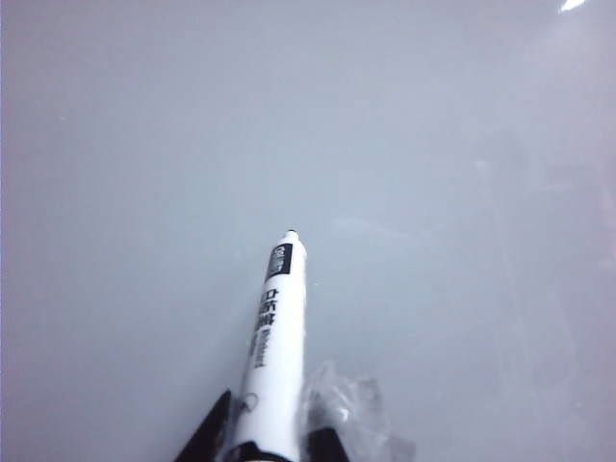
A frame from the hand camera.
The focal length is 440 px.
Input: what depth is the spot at pixel 267,349 at
A rough figure will do.
Output: 0.11m
Input: How far away does the spot at pixel 416,396 sit from the point where this was shot? A rough figure will do.
Output: 0.21m
Input: Quick one: depth of the spot at pixel 265,354? A rough figure will do.
Output: 0.11m
Input: What is the distance between the camera and the spot at pixel 562,426? A rough figure will do.
Output: 0.20m
Input: Estimate, in the real 3D scene, the distance from the spot at pixel 416,396 to the spot at pixel 2,262. A rough figure will do.
Output: 0.24m
Input: how far apart the spot at pixel 276,338 and the spot at pixel 422,400
A rough figure will do.
Output: 0.13m
